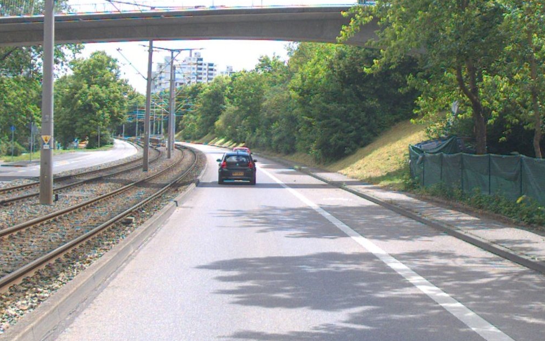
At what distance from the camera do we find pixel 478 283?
10974 mm

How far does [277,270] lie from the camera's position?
12084 mm

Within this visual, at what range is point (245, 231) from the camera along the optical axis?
1815 cm

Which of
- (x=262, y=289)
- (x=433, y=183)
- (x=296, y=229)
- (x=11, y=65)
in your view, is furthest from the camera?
(x=11, y=65)

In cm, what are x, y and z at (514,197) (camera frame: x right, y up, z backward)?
(552, -59, -1996)

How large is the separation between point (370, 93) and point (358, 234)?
41522mm

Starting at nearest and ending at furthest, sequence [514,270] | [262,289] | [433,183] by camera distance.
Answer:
[262,289], [514,270], [433,183]

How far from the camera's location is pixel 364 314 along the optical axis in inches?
347

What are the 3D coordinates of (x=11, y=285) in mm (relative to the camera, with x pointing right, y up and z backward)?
(-3088, -1298, -10484)

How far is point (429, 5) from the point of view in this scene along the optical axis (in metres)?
22.5

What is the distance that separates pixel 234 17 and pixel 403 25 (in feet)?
53.0

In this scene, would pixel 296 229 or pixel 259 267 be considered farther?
pixel 296 229

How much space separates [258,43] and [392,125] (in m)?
18.5

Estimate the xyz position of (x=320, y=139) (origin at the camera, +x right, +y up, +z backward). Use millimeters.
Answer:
(3253, 1995, -60056)

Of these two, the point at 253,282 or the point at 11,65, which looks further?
the point at 11,65

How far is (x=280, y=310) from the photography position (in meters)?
9.05

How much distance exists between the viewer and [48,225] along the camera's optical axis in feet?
63.9

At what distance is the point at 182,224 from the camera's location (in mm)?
19698

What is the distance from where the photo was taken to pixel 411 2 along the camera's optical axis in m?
22.8

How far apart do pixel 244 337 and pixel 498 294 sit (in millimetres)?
3780

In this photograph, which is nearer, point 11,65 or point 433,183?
point 433,183

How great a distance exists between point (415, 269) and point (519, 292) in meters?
2.16

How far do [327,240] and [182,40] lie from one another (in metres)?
26.7
